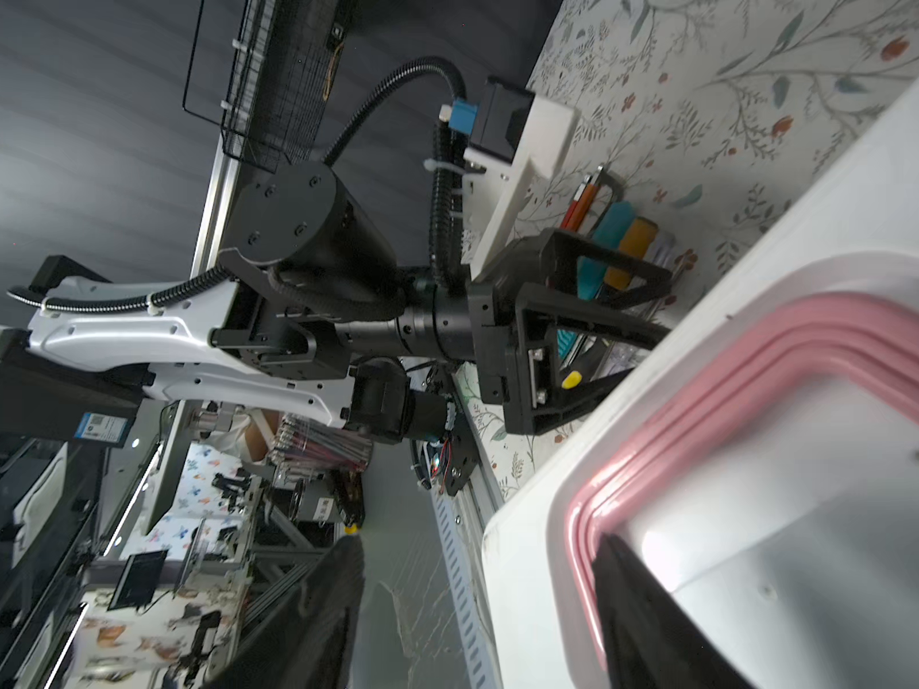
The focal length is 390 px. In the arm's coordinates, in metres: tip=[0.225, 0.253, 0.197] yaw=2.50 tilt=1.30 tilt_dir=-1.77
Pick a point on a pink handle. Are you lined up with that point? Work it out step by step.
Pink handle: pixel (903, 369)
Spot straight below the gripper: (646, 568)
Offset right in the image ≈ 0.079 m
Offset up in the image ≈ 0.029 m
Image right, in the arm's axes = (cos(yaw), sin(yaw)) = (cos(2.50), sin(2.50)) = (-0.801, 0.598)
Image up, in the arm's axes = (-sin(yaw), cos(yaw)) = (-0.598, -0.801)
Move = offset right × image right + offset up × image up = 0.079 × (-0.801, 0.598) + 0.029 × (-0.598, -0.801) = (-0.081, 0.024) m
New position = tip + move = (0.225, 0.253) + (-0.081, 0.024) = (0.144, 0.277) m
Length of the move = √((-0.081)² + 0.024²) = 0.084 m
Lined up (within 0.02 m)? 0.084 ≥ 0.02, so no
